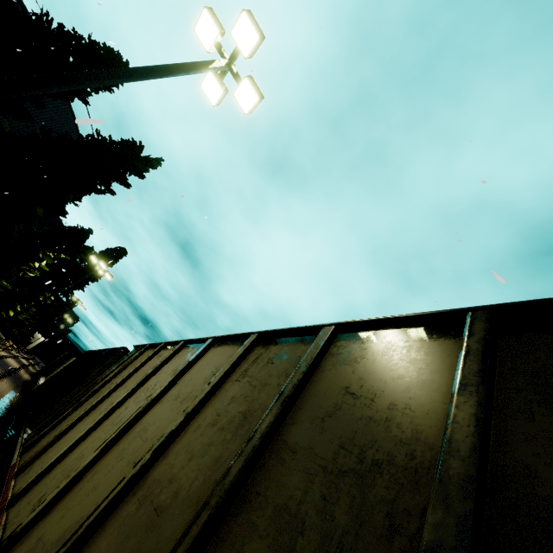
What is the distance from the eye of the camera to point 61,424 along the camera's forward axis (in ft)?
17.4

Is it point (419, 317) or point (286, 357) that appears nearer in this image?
point (419, 317)

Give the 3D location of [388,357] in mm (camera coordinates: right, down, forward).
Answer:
(745, 538, 1842)

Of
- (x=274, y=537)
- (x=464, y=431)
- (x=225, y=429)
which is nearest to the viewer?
(x=464, y=431)

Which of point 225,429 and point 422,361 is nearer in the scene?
point 422,361

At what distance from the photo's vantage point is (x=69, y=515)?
2.43m

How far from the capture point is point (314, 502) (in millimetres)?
1309

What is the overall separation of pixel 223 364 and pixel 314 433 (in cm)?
189

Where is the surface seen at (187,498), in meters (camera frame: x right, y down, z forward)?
(-0.57, 1.44, 1.79)

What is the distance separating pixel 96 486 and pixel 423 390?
3.04 m

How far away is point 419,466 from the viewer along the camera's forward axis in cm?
118

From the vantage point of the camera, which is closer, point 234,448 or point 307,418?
point 307,418

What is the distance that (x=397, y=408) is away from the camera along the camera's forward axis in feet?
4.85

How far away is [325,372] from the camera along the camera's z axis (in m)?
2.08

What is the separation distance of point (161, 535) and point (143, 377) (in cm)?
323

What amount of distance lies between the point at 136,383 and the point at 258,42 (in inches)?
311

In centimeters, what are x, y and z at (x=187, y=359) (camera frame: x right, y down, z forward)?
(-137, 128, 429)

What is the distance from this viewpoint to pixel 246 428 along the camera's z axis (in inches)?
81.0

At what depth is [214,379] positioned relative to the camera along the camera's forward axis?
9.50 ft

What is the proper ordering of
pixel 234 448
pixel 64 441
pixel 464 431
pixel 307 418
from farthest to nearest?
1. pixel 64 441
2. pixel 234 448
3. pixel 307 418
4. pixel 464 431

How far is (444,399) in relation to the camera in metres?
1.37

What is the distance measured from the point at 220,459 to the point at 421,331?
164 cm

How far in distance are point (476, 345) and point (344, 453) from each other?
0.89 meters
